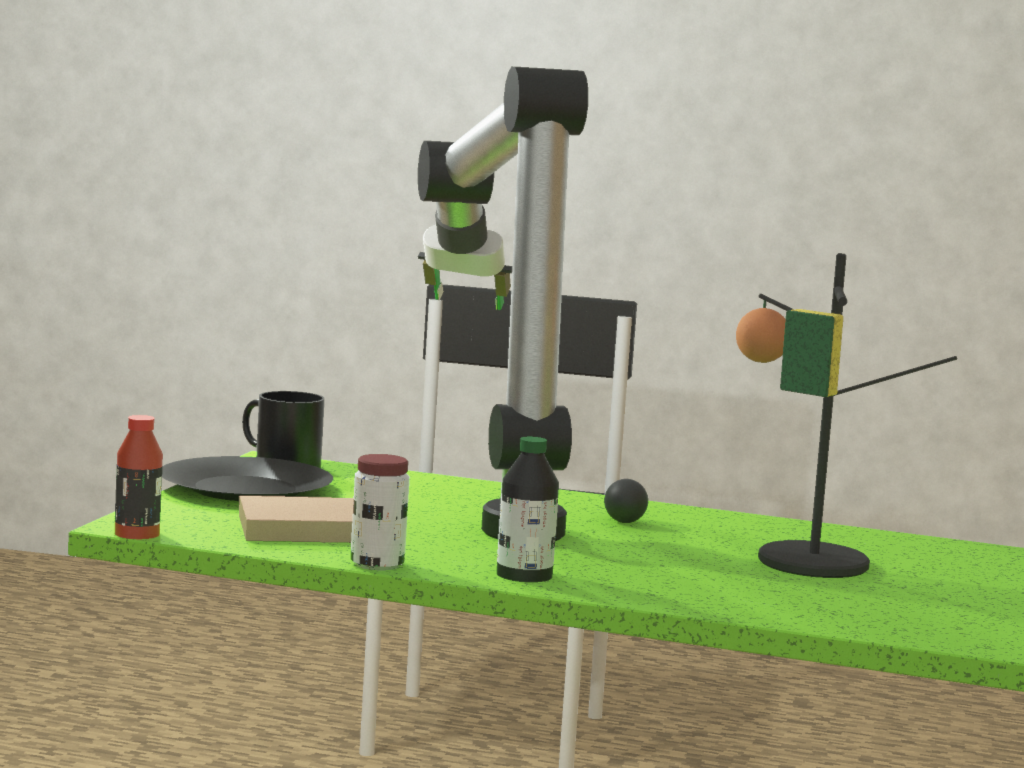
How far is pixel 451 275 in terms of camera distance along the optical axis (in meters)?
5.10

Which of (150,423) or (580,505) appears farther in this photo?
(580,505)

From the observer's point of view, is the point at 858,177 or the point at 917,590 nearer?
the point at 917,590

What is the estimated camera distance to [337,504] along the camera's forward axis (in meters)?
2.67

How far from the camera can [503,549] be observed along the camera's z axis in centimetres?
247.0

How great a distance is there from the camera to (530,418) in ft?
8.66

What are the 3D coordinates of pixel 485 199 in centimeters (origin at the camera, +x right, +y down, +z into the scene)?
(-3.5, -24.1, 284.1)

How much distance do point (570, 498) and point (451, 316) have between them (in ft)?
4.83

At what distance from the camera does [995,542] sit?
496.5 cm

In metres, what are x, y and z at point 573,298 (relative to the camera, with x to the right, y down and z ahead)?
(0.121, -0.168, 4.290)

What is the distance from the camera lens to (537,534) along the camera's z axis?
2456 millimetres

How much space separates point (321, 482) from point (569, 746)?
1.35 meters

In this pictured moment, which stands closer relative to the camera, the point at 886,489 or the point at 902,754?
the point at 902,754

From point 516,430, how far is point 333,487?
358mm

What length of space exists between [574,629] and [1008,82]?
169.6 centimetres

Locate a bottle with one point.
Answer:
[138,481]

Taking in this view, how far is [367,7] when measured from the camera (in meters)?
5.04

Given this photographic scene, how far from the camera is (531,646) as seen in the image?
4.88m
